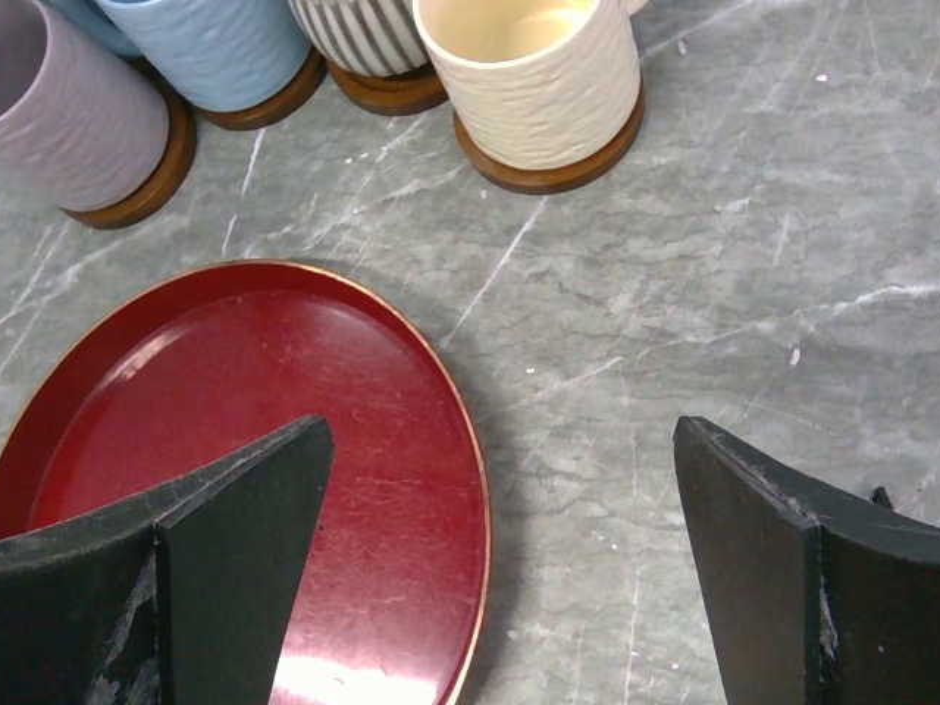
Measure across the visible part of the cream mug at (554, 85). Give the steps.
Real size ≈ 10.0 cm
Edge pixels: (445, 85), (639, 85)
Apparent size = 639 - 445 = 194 px
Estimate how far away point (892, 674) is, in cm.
6.3
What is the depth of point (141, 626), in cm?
7.8
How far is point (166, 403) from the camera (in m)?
0.37
